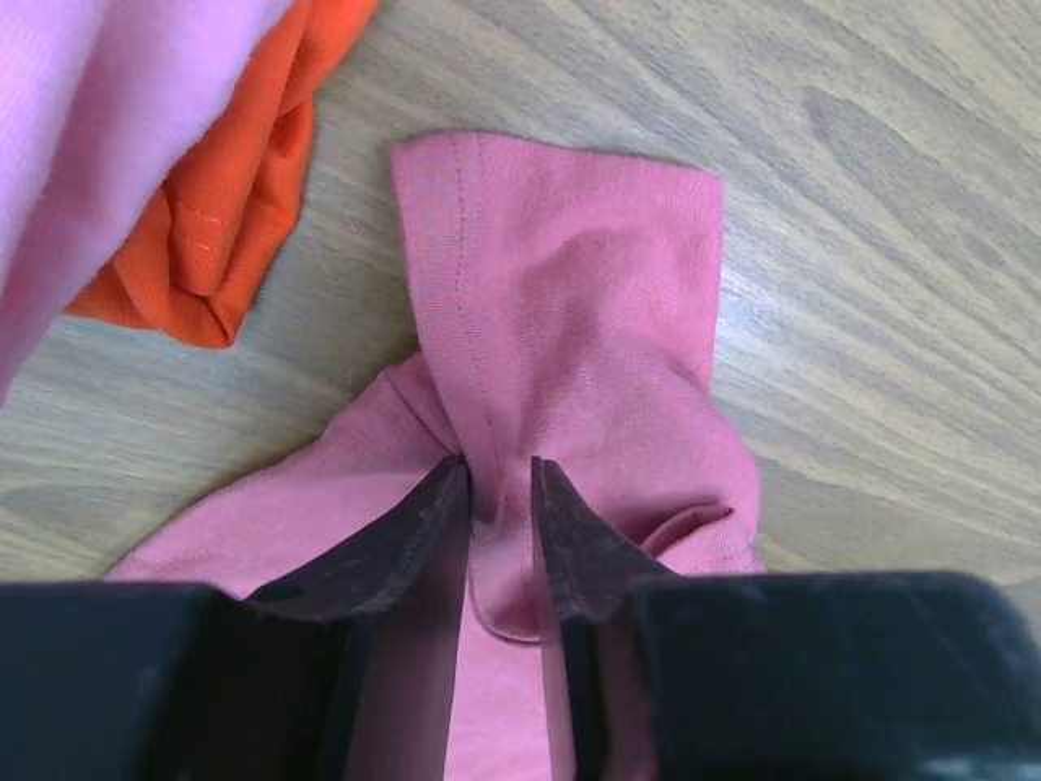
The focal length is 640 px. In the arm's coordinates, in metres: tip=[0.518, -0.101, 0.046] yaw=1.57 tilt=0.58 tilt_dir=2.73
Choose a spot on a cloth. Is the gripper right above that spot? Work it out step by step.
Cloth: at (561, 267)
Going straight down, the gripper lands at: (490, 450)
Offset right in the picture ≈ 0.020 m
Offset up in the picture ≈ 0.043 m
Picture right, in the arm's axes = (cos(yaw), sin(yaw)) = (cos(1.57), sin(1.57)) = (0.001, 1.000)
Picture up, in the arm's axes = (-sin(yaw), cos(yaw)) = (-1.000, 0.001)
Move = offset right × picture right + offset up × picture up = 0.020 × (0.001, 1.000) + 0.043 × (-1.000, 0.001) = (-0.043, 0.020) m
Target = tip + move = (0.518, -0.101) + (-0.043, 0.020) = (0.475, -0.081) m
Distance to move = √((-0.043)² + 0.020²) = 0.047 m
Lined up (within 0.02 m)? 0.047 ≥ 0.02, so no
